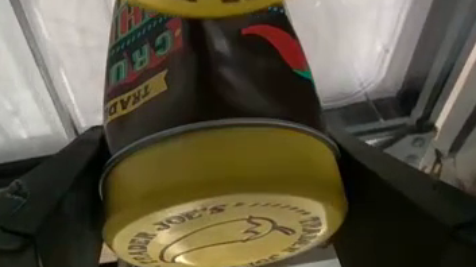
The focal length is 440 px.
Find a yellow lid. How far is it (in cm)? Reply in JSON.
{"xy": [225, 198], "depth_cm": 7.3}
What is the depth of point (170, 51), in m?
0.088
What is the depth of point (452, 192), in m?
0.072
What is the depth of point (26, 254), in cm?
5.6
